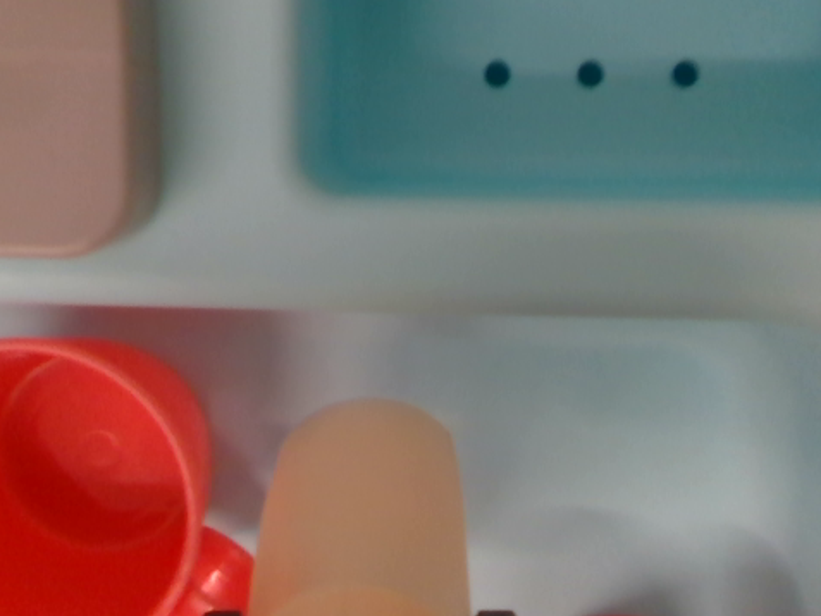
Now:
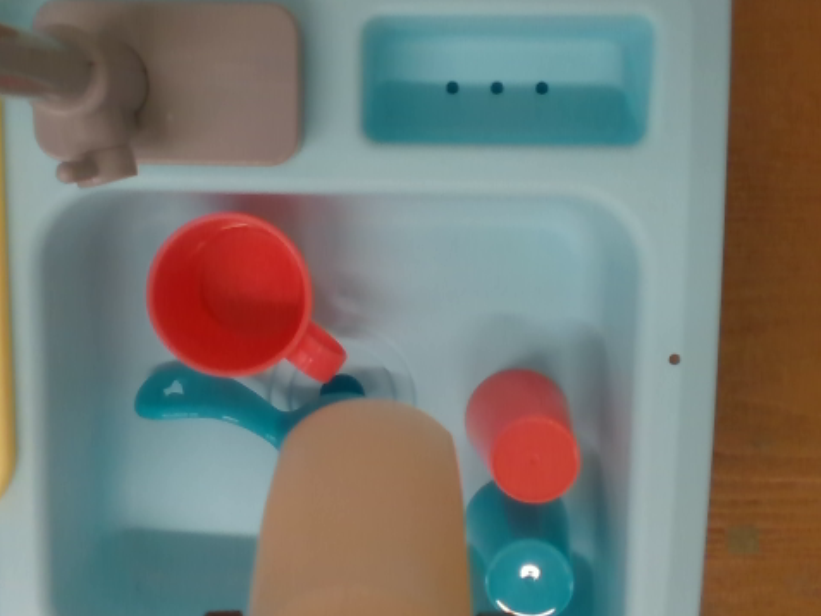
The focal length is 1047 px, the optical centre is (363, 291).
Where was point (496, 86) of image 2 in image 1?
[590, 71]
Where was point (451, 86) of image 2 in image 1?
[496, 71]
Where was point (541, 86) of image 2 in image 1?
[684, 70]
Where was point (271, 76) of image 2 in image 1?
[58, 33]
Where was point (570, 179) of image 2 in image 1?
[781, 281]
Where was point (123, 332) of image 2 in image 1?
out of view
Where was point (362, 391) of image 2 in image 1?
out of view
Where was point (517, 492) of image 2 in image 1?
out of view
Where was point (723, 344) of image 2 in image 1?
out of view
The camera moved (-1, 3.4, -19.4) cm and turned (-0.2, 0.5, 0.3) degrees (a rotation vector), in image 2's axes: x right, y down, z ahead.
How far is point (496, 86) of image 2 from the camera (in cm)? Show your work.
Same point in image 1: (590, 71)
Lens distortion: small
With the camera's turn undone = (590, 71) rotated by (0.2, -0.5, -0.3) degrees = (579, 66)
Shift in x = 579 − 496 = 83 px
Pixels from centre = 579 − 363 = 216 px
Depth = (focal length × move right − pixels from centre × move ahead) ÷ shift = (1047 × (-1) − 216 × (-19.4)) ÷ 83 = (-1047 − (-4190.4)) ÷ 83 = 3143.4 ÷ 83 = 37.9 cm
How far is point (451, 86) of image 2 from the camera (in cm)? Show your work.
Same point in image 1: (496, 71)
Lens distortion: small
With the camera's turn undone = (496, 71) rotated by (0.2, -0.5, -0.3) degrees = (486, 67)
Shift in x = 486 − 451 = 35 px
Pixels from centre = 486 − 363 = 123 px
Depth = (focal length × move right − pixels from centre × move ahead) ÷ shift = (1047 × (-1) − 123 × (-19.4)) ÷ 35 = (-1047 − (-2386.2)) ÷ 35 = 1339.2 ÷ 35 = 38.3 cm
